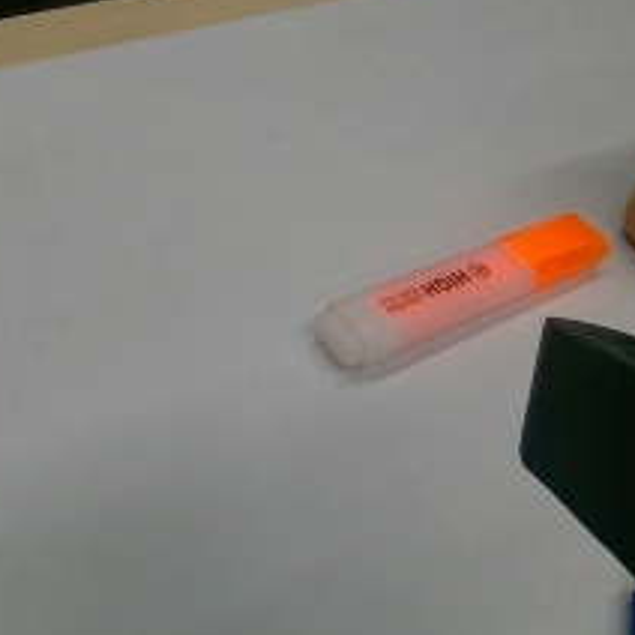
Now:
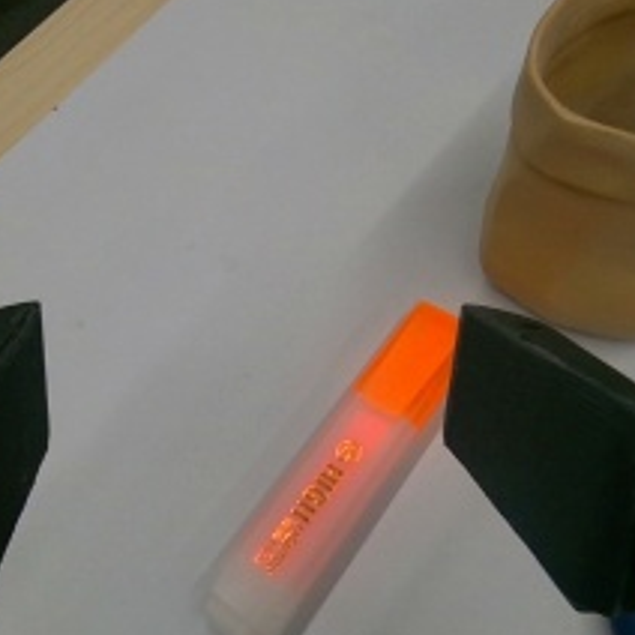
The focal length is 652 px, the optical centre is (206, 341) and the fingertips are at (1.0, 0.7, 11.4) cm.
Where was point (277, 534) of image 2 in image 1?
[403, 292]
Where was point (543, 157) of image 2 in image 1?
out of view
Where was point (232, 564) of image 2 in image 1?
[360, 297]
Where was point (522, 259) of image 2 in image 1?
out of view
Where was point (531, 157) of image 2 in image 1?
out of view
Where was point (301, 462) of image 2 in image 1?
[437, 264]
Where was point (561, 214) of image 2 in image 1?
out of view
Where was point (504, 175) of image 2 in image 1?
out of view
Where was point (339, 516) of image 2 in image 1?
[462, 303]
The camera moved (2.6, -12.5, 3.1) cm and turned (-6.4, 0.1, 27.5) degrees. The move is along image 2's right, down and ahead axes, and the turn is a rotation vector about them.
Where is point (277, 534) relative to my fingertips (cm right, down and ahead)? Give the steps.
In image 1: (403, 292)
Lens distortion: small
Corrected for the turn = (403, 292) rotated by (6.4, -0.1, -27.5) degrees = (343, 133)
Parallax in y = 133 - 534 = -401 px
Pixels from centre = 133 - 341 = -208 px
Depth = (focal length * move down - pixels from centre * move ahead) / parallax = (652 * (-12.5) - (-208) * 3.1) / (-401) = (-8150 - (-644.8)) / (-401) = -7505.2 / (-401) = 18.7 cm
Right of the camera = (x - centre x) * depth / focal length = (277 - 206) * 18.7 / 652 = 2.0 cm
Down from the camera = (y - centre y) * depth / focal length = (534 - 341) * 18.7 / 652 = 5.5 cm
Offset = (right, down, depth) - fingertips = (2.0, 5.5, 18.7) - (1.0, 0.7, 11.4) = (1.0, 4.8, 7.3) cm
Would closing now pinch that exact spot? no
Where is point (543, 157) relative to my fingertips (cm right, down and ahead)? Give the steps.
In image 1: out of view, so can't triangulate
Depth by eye: about 16.5 cm
Right of the camera = (x - centre x) * depth / focal length = (543 - 206) * 16.5 / 652 = 8.5 cm
Down from the camera = (y - centre y) * depth / focal length = (157 - 341) * 16.5 / 652 = -4.7 cm
Offset = (right, down, depth) - fingertips = (8.5, -4.7, 16.5) - (1.0, 0.7, 11.4) = (7.5, -5.4, 5.1) cm
Would closing now pinch that exact spot? no
